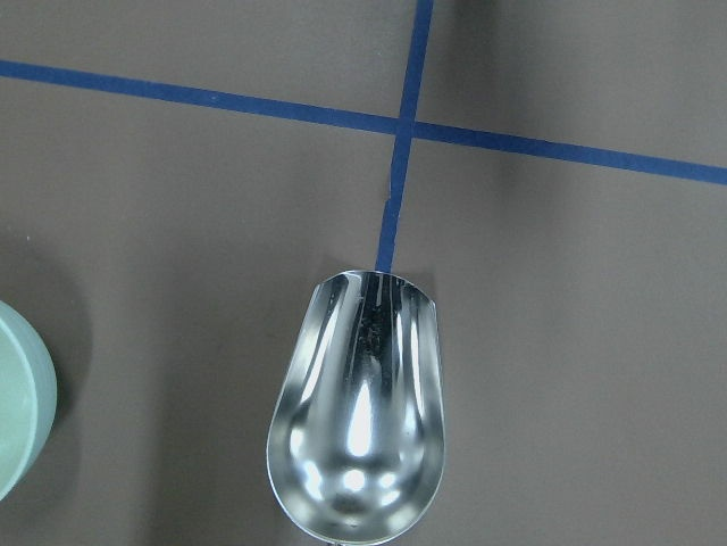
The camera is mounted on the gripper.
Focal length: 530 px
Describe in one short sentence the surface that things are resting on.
It is a plain grey-brown surface marked with crossing blue lines.
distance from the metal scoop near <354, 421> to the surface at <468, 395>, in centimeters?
7.6 cm
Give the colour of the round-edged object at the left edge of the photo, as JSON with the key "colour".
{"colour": "pale mint green"}
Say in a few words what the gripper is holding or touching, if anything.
No gripper fingers visible; can't tell
